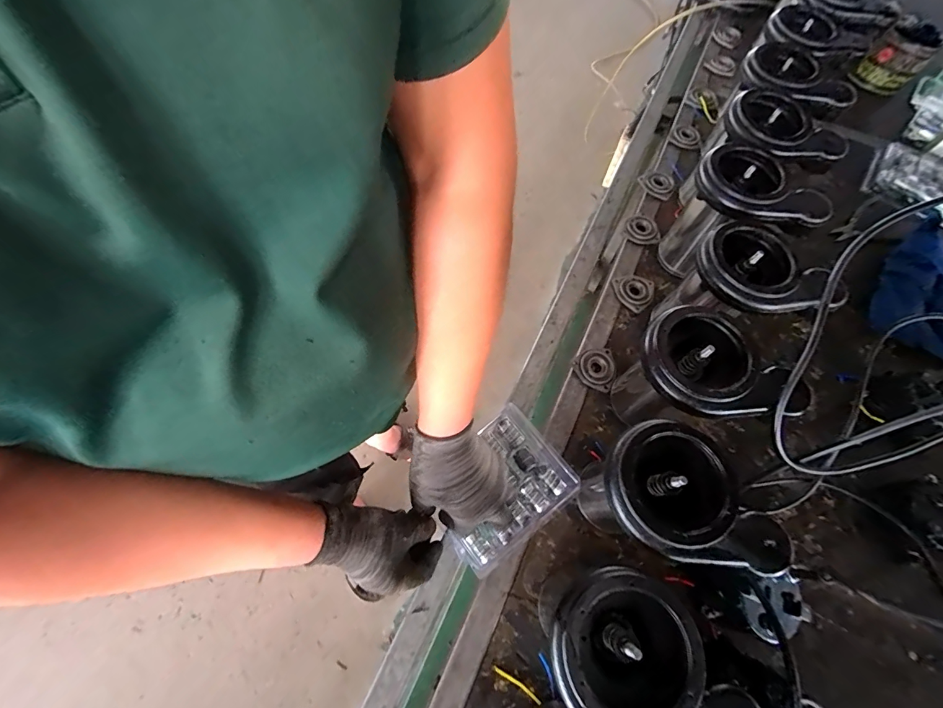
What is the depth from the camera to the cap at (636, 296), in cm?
68.4
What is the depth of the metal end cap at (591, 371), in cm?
62.1
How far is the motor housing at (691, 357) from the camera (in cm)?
51.9
